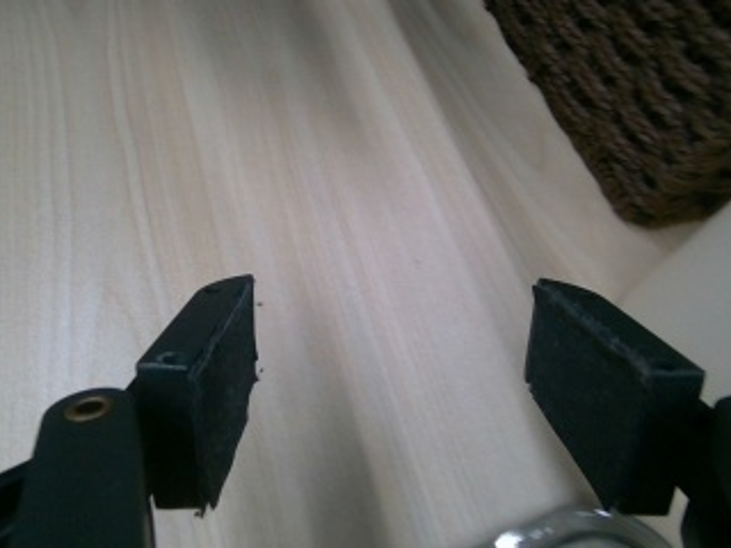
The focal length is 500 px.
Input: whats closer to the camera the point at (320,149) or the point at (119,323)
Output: That would be the point at (119,323).
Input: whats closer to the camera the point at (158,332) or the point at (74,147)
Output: That would be the point at (158,332).
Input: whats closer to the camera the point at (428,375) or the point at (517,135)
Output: That would be the point at (428,375).
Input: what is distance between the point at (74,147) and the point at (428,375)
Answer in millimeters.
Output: About 153 mm, straight-line.
